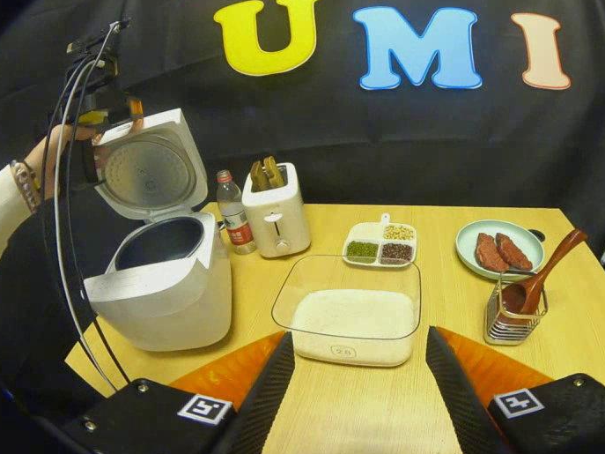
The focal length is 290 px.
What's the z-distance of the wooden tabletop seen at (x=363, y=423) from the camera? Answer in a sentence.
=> The depth is 29.3 cm.
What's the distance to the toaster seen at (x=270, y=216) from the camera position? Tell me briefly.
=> Close to 59.5 cm.
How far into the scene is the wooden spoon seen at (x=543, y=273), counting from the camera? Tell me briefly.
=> Close to 29.3 cm.
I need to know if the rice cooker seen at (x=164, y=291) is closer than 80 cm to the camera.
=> Yes.
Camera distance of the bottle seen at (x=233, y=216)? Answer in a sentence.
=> I'd say 63.7 cm.
